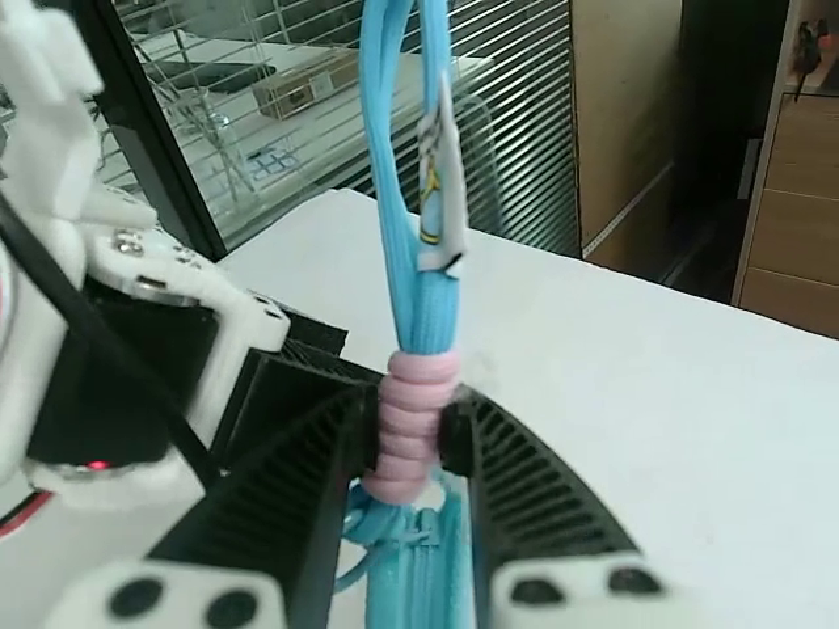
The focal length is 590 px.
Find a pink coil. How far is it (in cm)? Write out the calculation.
Location: (417, 387)
Edges: (385, 502), (426, 356)
Apparent size = √((426 − 385)² + (502 − 356)²) = 152 px
Actual size ≈ 3.4 cm
Depth = focal length × actual size ÷ apparent size = 590 × 3.4 ÷ 152 = 13.2 cm
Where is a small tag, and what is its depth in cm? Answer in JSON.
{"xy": [443, 216], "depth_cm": 12.2}
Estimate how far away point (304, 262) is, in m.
0.661
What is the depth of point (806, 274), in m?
1.191
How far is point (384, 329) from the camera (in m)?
0.547
